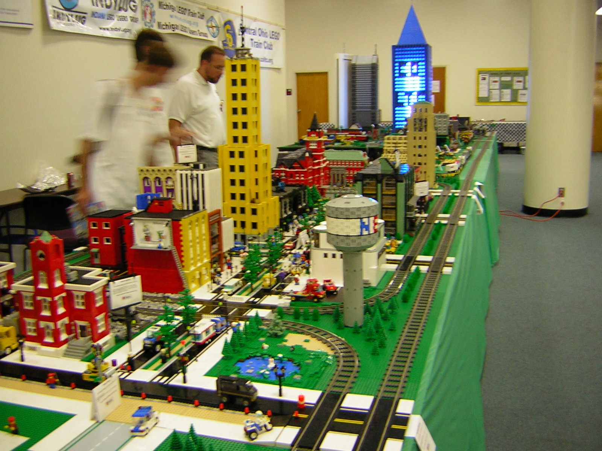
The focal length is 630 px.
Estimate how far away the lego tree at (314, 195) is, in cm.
429.6
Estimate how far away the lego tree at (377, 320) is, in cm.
192.3
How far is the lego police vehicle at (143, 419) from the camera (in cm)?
138.1
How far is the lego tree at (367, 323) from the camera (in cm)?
197.7
